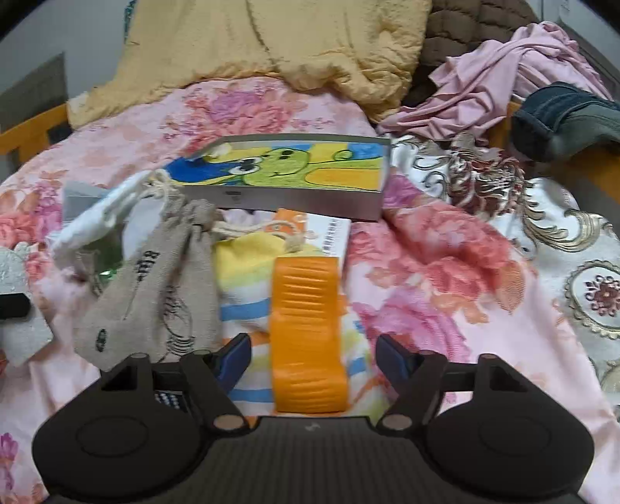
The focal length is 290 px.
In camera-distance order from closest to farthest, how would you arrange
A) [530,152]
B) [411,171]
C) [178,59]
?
[530,152] < [411,171] < [178,59]

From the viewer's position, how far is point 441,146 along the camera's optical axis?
46.4 cm

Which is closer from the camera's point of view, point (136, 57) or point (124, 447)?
point (124, 447)

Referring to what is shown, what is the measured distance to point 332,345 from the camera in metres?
0.173

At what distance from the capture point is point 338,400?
0.148 m

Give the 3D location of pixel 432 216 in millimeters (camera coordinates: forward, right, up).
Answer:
(289, 128, 58)

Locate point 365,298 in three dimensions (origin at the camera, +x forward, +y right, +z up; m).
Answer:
(0.242, 0.044, -0.024)

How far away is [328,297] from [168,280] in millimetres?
103

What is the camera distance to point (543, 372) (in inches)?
6.19

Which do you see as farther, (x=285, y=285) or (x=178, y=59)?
(x=178, y=59)

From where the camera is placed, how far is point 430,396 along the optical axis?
0.066 metres

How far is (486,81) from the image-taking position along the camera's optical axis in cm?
38.3

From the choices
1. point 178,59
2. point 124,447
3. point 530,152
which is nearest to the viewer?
point 124,447

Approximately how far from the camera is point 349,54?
0.659 metres

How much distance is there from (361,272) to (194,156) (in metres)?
0.414

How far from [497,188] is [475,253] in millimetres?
109

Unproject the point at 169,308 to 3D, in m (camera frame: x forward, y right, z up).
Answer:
(0.166, -0.092, -0.025)

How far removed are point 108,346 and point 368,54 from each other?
847mm

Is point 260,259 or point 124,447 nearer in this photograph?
point 124,447

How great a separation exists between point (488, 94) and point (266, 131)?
1.631 feet

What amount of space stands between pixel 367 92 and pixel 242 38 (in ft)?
1.572

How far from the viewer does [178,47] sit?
26.27 inches

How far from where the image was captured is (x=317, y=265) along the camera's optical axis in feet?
0.590
